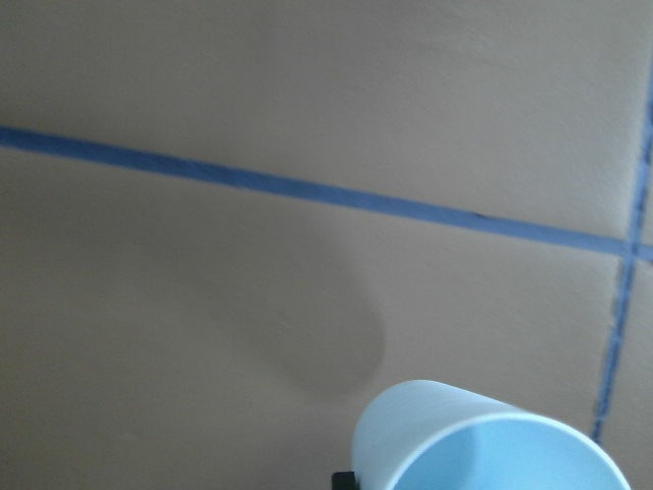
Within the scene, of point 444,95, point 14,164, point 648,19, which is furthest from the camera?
point 648,19

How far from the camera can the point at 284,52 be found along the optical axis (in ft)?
0.796

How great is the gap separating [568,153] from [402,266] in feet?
0.394

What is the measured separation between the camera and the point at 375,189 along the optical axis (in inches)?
9.97

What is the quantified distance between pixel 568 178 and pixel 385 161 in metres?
0.111

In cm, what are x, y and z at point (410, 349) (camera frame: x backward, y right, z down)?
(-25.8, 4.6, 5.5)

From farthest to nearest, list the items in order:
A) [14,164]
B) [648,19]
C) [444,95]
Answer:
[648,19]
[444,95]
[14,164]

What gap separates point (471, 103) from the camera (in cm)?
26.3

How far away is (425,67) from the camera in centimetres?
25.7

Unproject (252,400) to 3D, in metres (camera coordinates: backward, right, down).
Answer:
(-0.243, -0.038, 0.078)

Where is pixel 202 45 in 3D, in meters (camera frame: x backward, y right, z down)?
(-0.235, -0.062, -0.100)

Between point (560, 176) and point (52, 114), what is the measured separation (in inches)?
10.62

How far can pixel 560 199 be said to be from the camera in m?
0.274

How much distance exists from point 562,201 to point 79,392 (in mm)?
277

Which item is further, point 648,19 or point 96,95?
point 648,19

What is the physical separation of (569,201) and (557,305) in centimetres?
6.1

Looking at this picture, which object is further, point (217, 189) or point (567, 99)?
point (567, 99)

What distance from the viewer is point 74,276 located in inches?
8.89

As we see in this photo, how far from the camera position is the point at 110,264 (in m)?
0.229

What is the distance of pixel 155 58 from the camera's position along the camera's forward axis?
231mm

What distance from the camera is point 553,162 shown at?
27.3cm

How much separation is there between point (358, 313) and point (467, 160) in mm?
104

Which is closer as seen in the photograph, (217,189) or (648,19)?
(217,189)
